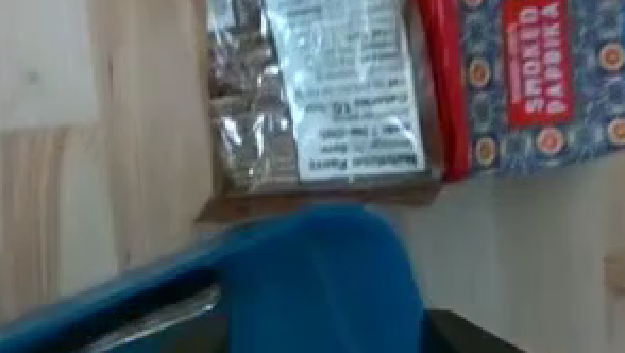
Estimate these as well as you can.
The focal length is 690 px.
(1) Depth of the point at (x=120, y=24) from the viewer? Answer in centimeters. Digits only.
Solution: 21.8
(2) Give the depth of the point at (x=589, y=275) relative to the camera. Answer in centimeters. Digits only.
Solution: 26.2
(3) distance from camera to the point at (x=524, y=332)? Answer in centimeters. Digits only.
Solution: 25.6
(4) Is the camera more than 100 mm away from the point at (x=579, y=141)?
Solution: Yes.
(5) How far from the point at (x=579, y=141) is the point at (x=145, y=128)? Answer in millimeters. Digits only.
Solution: 133
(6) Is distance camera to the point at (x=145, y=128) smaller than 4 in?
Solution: No.
